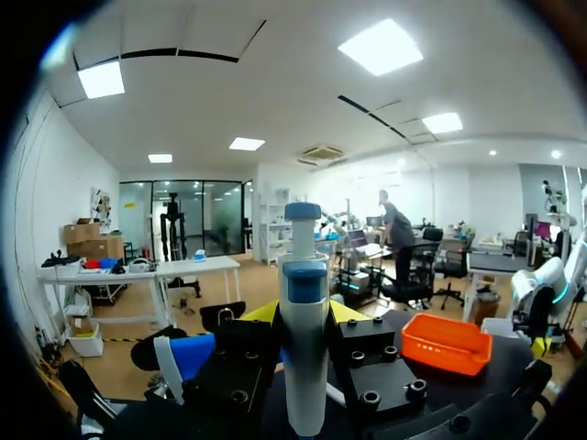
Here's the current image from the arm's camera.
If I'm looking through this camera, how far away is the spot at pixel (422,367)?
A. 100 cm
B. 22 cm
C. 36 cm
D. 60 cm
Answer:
C
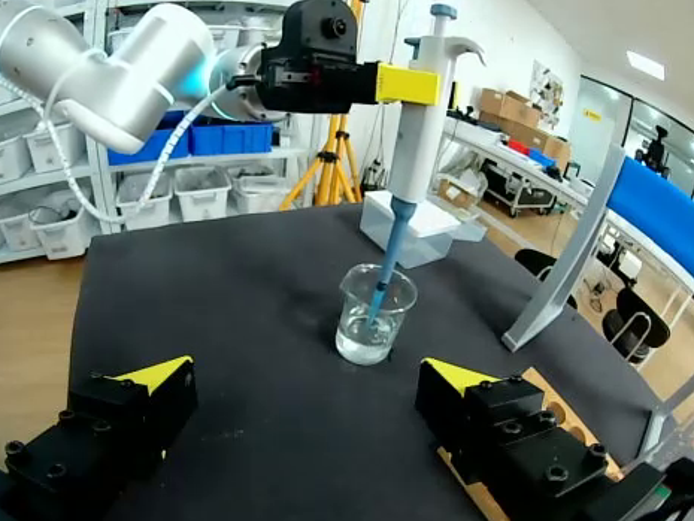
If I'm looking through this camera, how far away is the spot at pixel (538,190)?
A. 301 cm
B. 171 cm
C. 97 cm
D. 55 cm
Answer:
A
